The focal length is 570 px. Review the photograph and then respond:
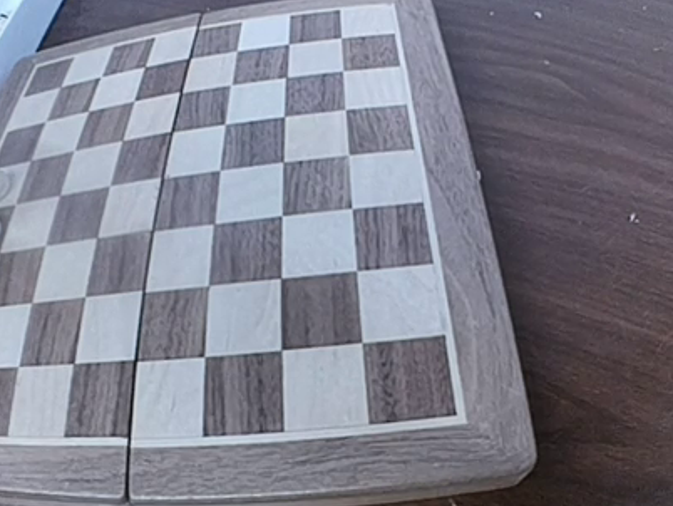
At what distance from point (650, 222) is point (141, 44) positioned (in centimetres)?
31.0

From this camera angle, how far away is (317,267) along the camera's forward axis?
0.223m

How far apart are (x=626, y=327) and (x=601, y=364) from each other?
0.072ft

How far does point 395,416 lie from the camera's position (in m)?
0.187

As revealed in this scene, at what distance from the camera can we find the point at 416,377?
0.194 m

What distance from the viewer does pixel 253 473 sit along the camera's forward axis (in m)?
0.181

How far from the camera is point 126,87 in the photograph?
0.305 meters

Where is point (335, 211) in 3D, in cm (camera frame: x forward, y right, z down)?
(23.7, 0.0, -1.7)

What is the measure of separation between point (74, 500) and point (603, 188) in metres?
0.273

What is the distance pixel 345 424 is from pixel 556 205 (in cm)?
14.8

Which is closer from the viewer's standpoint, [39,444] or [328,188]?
[39,444]

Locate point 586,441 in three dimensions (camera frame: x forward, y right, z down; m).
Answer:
(0.195, 0.095, 0.073)

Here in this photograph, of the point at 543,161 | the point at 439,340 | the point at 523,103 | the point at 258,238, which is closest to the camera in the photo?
the point at 439,340

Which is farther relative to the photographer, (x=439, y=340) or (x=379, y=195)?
(x=379, y=195)

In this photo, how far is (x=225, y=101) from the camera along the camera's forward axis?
0.285 meters

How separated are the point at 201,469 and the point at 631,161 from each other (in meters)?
0.250

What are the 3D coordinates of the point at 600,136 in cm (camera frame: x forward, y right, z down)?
(27.8, 14.0, -6.4)

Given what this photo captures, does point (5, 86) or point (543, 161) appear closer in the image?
point (543, 161)

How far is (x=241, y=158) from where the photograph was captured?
0.855 feet

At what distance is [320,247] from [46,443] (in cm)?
13.6

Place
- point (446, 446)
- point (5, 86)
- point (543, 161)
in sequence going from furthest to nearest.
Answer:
1. point (5, 86)
2. point (543, 161)
3. point (446, 446)

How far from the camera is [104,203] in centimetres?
25.7

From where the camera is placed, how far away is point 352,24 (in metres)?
0.312
